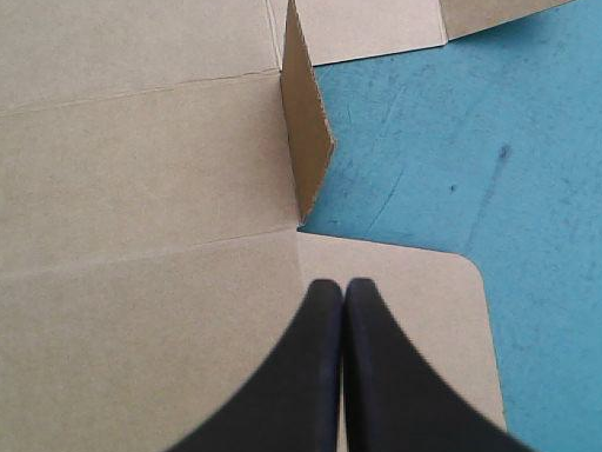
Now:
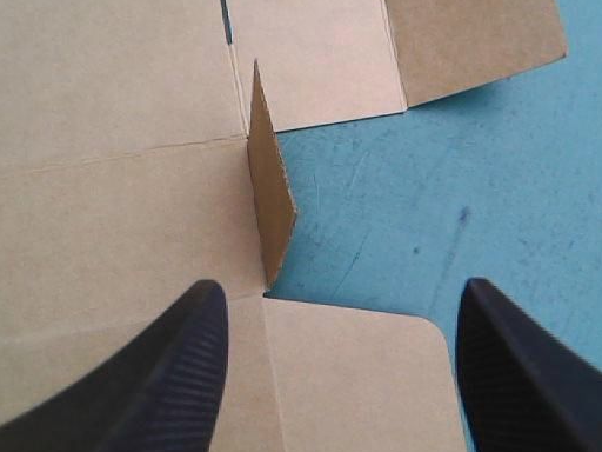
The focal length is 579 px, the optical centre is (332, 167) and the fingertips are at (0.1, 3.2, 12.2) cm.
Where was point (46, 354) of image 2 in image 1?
[84, 283]
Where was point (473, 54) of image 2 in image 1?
out of view
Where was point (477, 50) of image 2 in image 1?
out of view
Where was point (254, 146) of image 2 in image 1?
[288, 79]
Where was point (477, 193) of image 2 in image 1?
[519, 130]
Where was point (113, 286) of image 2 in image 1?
[148, 218]
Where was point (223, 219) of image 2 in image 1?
[257, 154]
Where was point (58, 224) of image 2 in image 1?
[92, 157]
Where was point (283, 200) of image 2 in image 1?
[320, 132]
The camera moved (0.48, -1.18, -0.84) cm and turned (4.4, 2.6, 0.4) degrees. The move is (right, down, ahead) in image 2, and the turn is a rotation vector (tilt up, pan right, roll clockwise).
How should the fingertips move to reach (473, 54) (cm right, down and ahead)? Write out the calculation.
Match in image 1: out of view, so can't triangulate
Depth by eye ≈ 35.1 cm
Right of the camera = (x - centre x) × depth / focal length = (473 - 332) × 35.1 / 579 = 8.5 cm
Down from the camera = (y - centre y) × depth / focal length = (54 - 167) × 35.1 / 579 = -6.9 cm
Offset = (right, down, depth) - fingertips = (8.5, -6.9, 35.1) - (0.1, 3.2, 12.2) = (8.4, -10.1, 22.9) cm
If I closed now, would that point be between the fingertips? no
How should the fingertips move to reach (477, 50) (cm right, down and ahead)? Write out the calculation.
Match in image 1: out of view, so can't triangulate
Depth by eye ≈ 35.0 cm
Right of the camera = (x - centre x) × depth / focal length = (477 - 332) × 35.0 / 579 = 8.8 cm
Down from the camera = (y - centre y) × depth / focal length = (50 - 167) × 35.0 / 579 = -7.1 cm
Offset = (right, down, depth) - fingertips = (8.8, -7.1, 35.0) - (0.1, 3.2, 12.2) = (8.7, -10.3, 22.8) cm
If I closed now, would that point be between the fingertips? no
